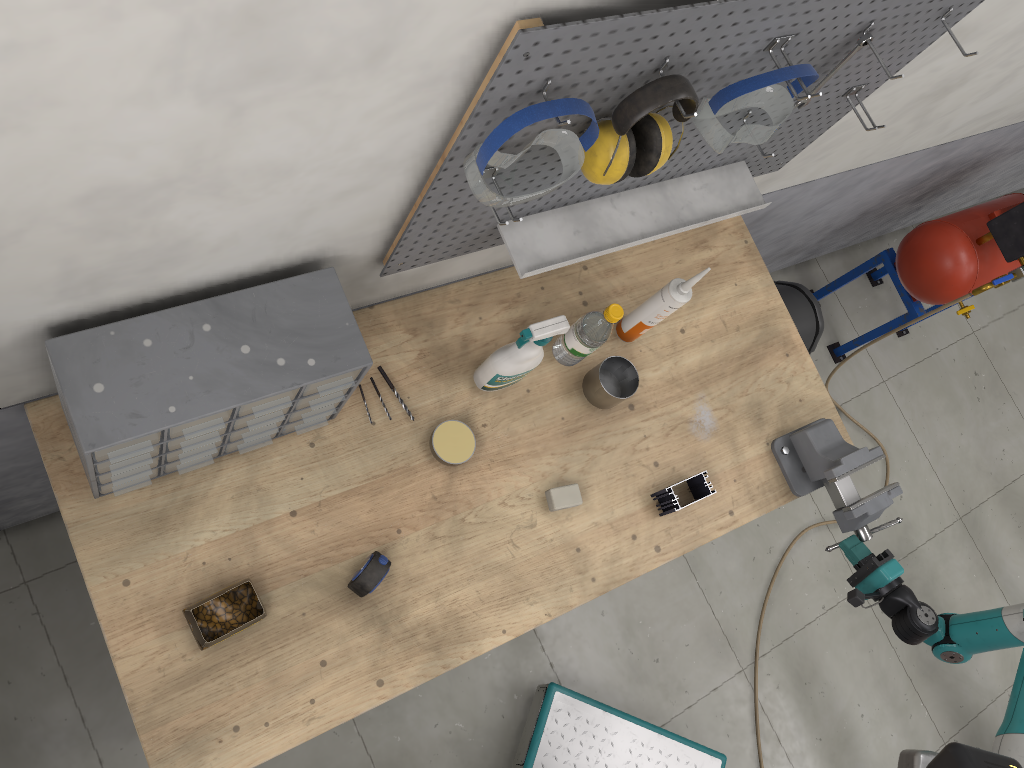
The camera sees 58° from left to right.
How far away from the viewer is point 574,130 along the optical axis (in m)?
1.24

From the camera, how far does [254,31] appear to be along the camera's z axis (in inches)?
31.54

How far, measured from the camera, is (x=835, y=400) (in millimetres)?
3200

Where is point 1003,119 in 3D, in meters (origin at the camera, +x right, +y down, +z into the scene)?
(1.310, -0.705, 2.447)

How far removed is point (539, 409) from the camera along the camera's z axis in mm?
1748

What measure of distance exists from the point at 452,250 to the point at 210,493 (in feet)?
1.83

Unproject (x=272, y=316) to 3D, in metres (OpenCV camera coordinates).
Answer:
(-0.339, -0.096, 1.299)

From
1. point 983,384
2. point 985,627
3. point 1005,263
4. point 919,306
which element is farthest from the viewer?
point 983,384

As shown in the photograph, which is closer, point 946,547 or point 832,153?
point 832,153

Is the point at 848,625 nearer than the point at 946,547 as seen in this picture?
Yes

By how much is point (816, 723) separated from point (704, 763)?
51.8 cm

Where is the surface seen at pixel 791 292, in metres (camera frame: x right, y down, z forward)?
(0.806, -0.264, 2.647)

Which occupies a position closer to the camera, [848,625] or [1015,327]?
[848,625]

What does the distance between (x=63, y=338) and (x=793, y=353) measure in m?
1.46

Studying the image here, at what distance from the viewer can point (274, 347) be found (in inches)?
50.64

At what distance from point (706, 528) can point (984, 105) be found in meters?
1.28

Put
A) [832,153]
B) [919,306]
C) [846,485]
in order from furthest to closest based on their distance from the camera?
[919,306] → [832,153] → [846,485]

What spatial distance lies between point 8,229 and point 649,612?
84.62 inches

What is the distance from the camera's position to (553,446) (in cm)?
173.5

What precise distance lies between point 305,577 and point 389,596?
143 millimetres

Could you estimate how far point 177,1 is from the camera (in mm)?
726

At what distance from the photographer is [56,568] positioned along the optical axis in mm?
2175

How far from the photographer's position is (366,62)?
0.92 m
